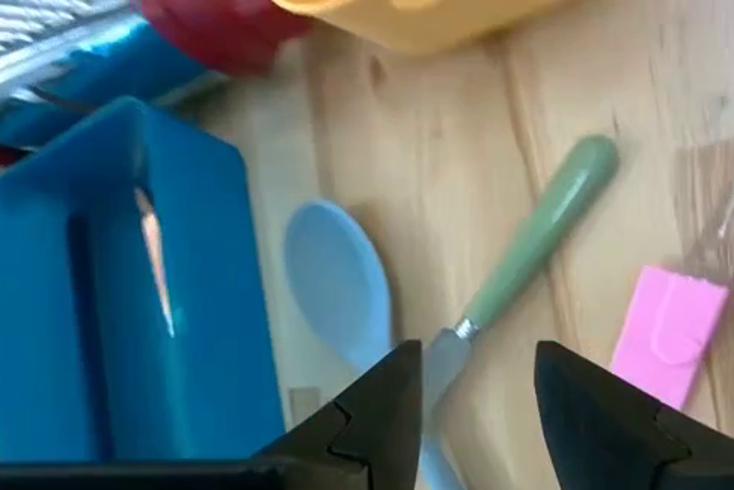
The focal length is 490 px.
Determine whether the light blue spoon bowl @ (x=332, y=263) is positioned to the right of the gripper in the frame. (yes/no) No.
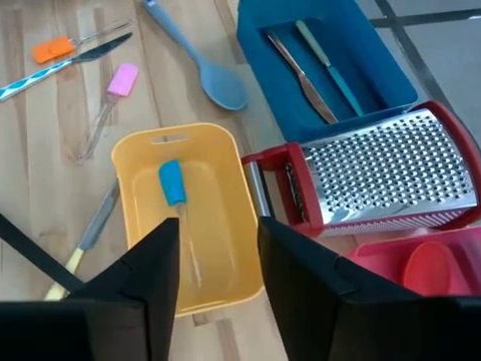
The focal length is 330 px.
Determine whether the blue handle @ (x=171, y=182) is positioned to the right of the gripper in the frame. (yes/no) No.
